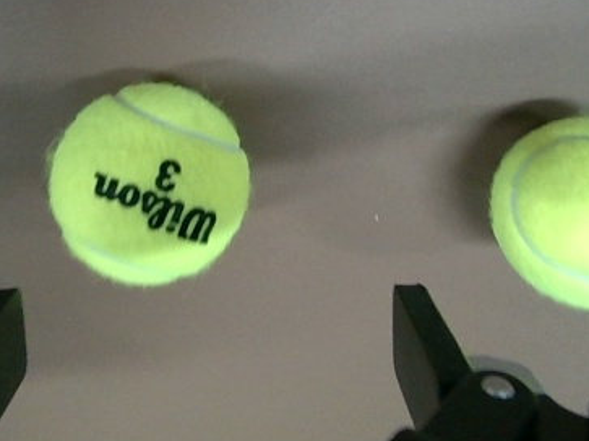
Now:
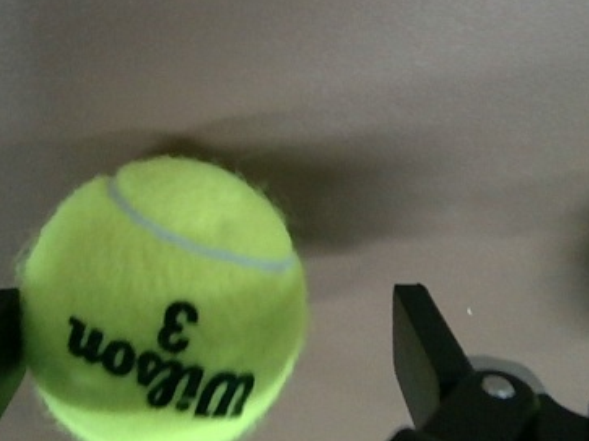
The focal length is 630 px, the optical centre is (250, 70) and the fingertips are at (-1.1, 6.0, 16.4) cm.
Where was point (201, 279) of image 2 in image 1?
[182, 147]
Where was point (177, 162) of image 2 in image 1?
[162, 84]
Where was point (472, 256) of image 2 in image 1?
[373, 171]
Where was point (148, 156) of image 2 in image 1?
[142, 82]
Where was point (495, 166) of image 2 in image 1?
[389, 101]
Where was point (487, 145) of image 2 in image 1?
[383, 85]
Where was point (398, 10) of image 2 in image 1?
out of view
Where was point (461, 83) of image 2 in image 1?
[364, 40]
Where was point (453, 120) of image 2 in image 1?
[359, 67]
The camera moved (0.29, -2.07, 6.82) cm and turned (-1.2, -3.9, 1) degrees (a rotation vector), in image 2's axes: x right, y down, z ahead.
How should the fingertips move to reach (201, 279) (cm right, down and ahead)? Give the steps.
In image 1: (182, 147)
Lens distortion: small
With the camera's turn undone = (182, 147) rotated by (1.2, 3.9, -1) degrees = (226, 134)
Shift in y = 134 - 279 = -145 px
Pixels from centre = 134 - 70 = 64 px
Depth = (focal length * move down - pixels from centre * move ahead) / shift = (630 * (-2.07) - 64 * 6.82) / (-145) = (-1304.1 - 436.48) / (-145) = -1740.58 / (-145) = 12.0 cm
Right of the camera = (x - centre x) * depth / focal length = (201 - 250) * 12.0 / 630 = -0.9 cm
Down from the camera = (y - centre y) * depth / focal length = (279 - 70) * 12.0 / 630 = 4.0 cm
From the fingertips = (right, down, depth) - fingertips = (-0.9, 4.0, 12.0) - (-1.1, 6.0, 16.4) = (0.2, -2.0, -4.4) cm
Between the fingers? no
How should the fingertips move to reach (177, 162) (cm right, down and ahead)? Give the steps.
In image 1: (162, 84)
Lens distortion: small
With the camera's turn undone = (162, 84) rotated by (1.2, 3.9, -1) degrees = (206, 72)
Shift in y = 72 - 162 = -90 px
Pixels from centre = 72 - 70 = 2 px
Depth = (focal length * move down - pixels from centre * move ahead) / shift = (630 * (-2.07) - 2 * 6.82) / (-90) = (-1304.1 - 13.64) / (-90) = -1317.74 / (-90) = 14.6 cm
Right of the camera = (x - centre x) * depth / focal length = (177 - 250) * 14.6 / 630 = -1.7 cm
Down from the camera = (y - centre y) * depth / focal length = (162 - 70) * 14.6 / 630 = 2.1 cm
From the fingertips = (right, down, depth) - fingertips = (-1.7, 2.1, 14.6) - (-1.1, 6.0, 16.4) = (-0.6, -3.9, -1.8) cm
Between the fingers? no
